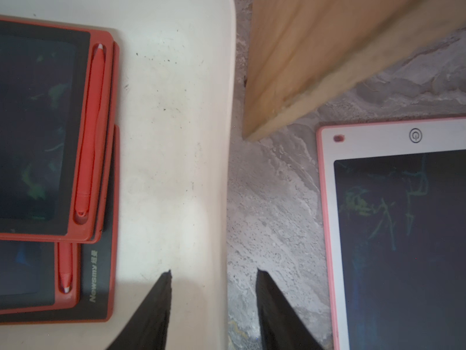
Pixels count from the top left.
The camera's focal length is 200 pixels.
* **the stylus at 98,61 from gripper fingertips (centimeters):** 16
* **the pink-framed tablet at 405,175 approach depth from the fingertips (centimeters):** 10
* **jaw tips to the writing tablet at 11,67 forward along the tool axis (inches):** 4
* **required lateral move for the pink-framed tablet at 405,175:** right
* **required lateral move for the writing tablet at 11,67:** left
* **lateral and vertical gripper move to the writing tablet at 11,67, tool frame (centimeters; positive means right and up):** [-15, 9]
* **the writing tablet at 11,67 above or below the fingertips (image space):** above
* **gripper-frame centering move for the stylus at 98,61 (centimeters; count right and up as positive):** [-9, 9]
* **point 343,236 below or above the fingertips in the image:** above
